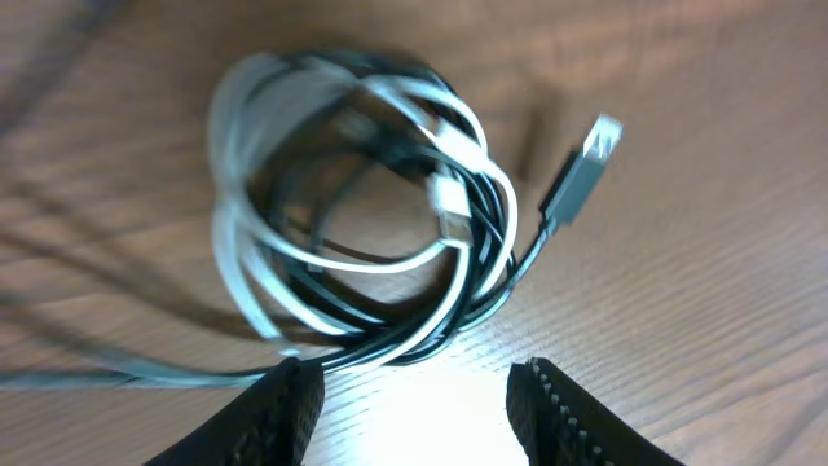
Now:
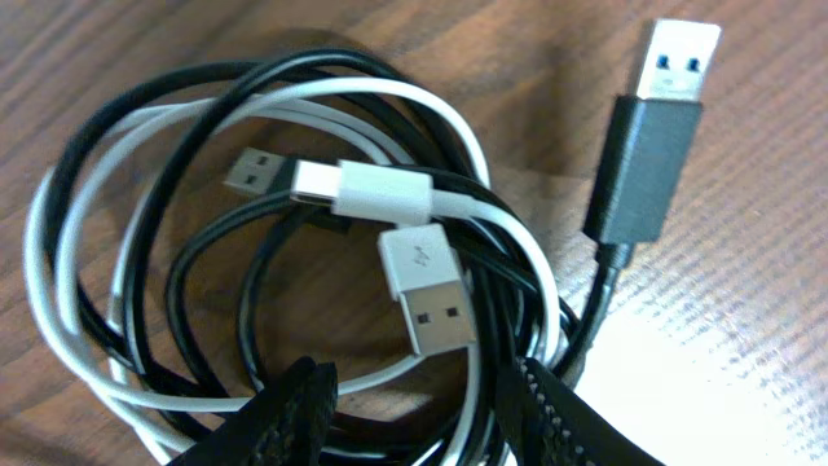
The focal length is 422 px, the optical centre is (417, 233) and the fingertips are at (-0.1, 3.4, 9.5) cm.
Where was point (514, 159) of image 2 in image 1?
[503, 165]
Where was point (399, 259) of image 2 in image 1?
[441, 190]
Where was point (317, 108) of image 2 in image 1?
[408, 101]
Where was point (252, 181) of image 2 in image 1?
[361, 131]
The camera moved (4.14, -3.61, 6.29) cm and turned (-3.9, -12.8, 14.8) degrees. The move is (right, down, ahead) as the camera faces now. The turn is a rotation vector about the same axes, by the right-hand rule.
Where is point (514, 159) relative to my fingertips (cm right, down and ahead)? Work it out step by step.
Match in image 1: (503, 165)
Lens distortion: small
Corrected for the turn = (503, 165) rotated by (3.9, 12.8, -14.8) degrees = (582, 95)
Disparity in x = 582 − 514 = 68 px
Pixels from centre = 582 − 417 = 165 px
Depth = (focal length × move right − pixels from centre × move ahead) ÷ disparity = (422 × 4.14 − 165 × 6.29) ÷ 68 = (1747.08 − 1037.85) ÷ 68 = 709.23 ÷ 68 = 10.4 cm
Right of the camera = (x − centre x) × depth ÷ focal length = (514 − 417) × 10.4 ÷ 422 = 2.4 cm
Down from the camera = (y − centre y) × depth ÷ focal length = (159 − 233) × 10.4 ÷ 422 = -1.8 cm
Offset = (right, down, depth) − fingertips = (2.4, -1.8, 10.4) − (-0.1, 3.4, 9.5) = (2.5, -5.2, 0.9) cm
Between the fingers? no
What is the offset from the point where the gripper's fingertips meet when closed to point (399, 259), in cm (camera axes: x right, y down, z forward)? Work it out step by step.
Match in image 1: (441, 190)
Lens distortion: small
Corrected for the turn = (441, 190) rotated by (3.9, 12.8, -14.8) degrees = (522, 141)
Disparity in x = 522 − 399 = 123 px
Pixels from centre = 522 − 417 = 105 px
Depth = (focal length × move right − pixels from centre × move ahead) ÷ disparity = (422 × 4.14 − 105 × 6.29) ÷ 123 = (1747.08 − 660.45) ÷ 123 = 1086.63 ÷ 123 = 8.8 cm
Right of the camera = (x − centre x) × depth ÷ focal length = (399 − 417) × 8.8 ÷ 422 = -0.4 cm
Down from the camera = (y − centre y) × depth ÷ focal length = (259 − 233) × 8.8 ÷ 422 = 0.5 cm
Offset = (right, down, depth) − fingertips = (-0.4, 0.5, 8.8) − (-0.1, 3.4, 9.5) = (-0.3, -2.9, -0.7) cm
Between the fingers? no
